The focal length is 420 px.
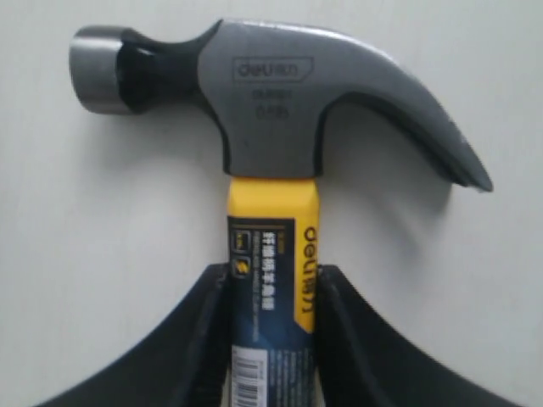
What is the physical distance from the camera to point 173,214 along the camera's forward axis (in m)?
0.12

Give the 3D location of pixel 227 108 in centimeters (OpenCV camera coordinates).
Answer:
(-1.0, -1.8, 9.9)

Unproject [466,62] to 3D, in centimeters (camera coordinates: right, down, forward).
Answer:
(5.7, -3.5, 12.2)

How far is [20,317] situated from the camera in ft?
0.42

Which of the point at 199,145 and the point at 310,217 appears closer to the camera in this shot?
the point at 310,217

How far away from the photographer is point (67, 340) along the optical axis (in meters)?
0.13

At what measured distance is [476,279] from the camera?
0.13 meters

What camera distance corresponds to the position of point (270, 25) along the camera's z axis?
3.72 inches

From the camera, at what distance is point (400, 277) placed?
0.414 ft

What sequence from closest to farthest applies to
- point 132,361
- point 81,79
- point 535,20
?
1. point 132,361
2. point 81,79
3. point 535,20

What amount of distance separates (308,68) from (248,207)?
3.6 cm

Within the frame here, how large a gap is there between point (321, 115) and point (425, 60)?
0.147ft

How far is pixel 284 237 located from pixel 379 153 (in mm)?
42

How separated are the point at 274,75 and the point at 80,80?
0.05 metres

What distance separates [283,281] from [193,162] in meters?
0.04

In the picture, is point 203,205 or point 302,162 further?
point 203,205

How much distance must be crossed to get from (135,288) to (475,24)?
0.415 feet

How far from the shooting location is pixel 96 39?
0.325ft

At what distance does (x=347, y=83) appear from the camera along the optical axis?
0.10m

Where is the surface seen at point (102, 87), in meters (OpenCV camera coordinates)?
(-0.040, -0.023, 0.101)

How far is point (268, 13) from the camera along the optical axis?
0.397 feet

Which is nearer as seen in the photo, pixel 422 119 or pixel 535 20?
pixel 422 119

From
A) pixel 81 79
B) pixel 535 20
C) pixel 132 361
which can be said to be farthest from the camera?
pixel 535 20
